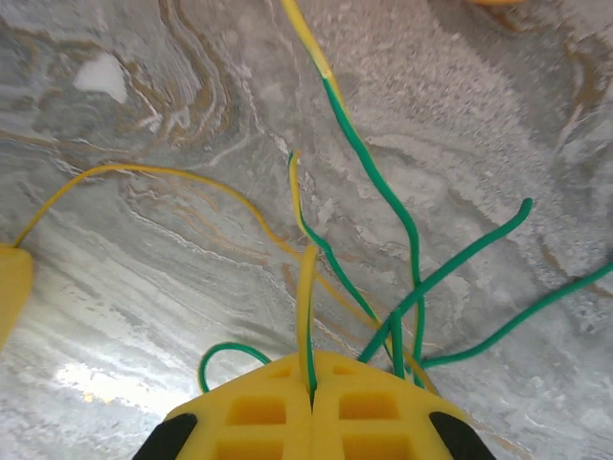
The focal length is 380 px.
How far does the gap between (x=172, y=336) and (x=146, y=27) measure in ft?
0.410

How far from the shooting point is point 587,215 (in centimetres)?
15.1

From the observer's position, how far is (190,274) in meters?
0.148

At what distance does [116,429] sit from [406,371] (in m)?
0.117

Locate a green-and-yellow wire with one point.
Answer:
[306, 288]

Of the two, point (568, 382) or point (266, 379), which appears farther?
point (568, 382)

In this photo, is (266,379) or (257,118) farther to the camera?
(257,118)

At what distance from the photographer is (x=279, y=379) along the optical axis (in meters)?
0.077

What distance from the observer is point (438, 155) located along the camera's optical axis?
0.495 ft

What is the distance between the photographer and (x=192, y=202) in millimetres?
149

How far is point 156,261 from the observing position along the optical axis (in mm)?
148

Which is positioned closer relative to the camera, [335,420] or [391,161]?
[335,420]

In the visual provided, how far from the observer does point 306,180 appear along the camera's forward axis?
150 millimetres

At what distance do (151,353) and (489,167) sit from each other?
15.5cm

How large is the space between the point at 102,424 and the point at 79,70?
0.141 metres

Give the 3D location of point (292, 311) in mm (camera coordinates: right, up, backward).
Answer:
(-6, -32, -148)

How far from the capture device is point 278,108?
0.150 m

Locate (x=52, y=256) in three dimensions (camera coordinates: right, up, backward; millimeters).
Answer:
(-101, -10, -147)
